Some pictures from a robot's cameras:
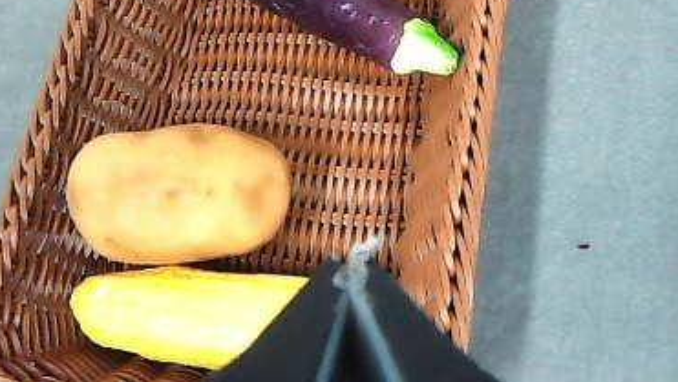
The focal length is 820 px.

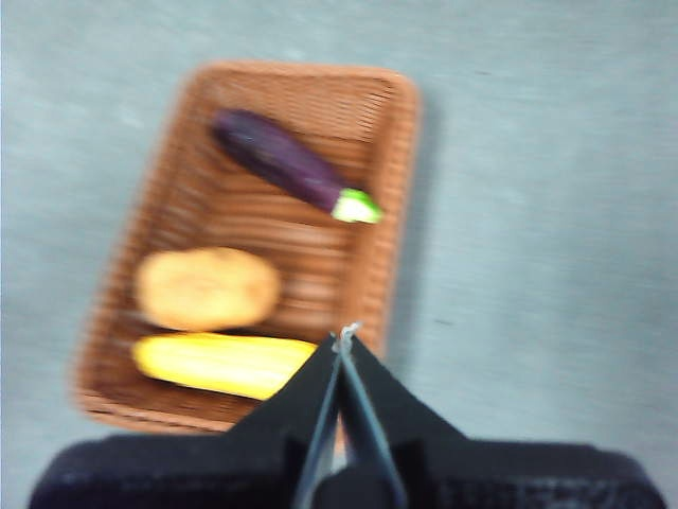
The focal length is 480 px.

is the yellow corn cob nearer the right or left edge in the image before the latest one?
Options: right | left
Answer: left
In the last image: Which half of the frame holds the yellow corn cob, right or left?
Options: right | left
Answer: left
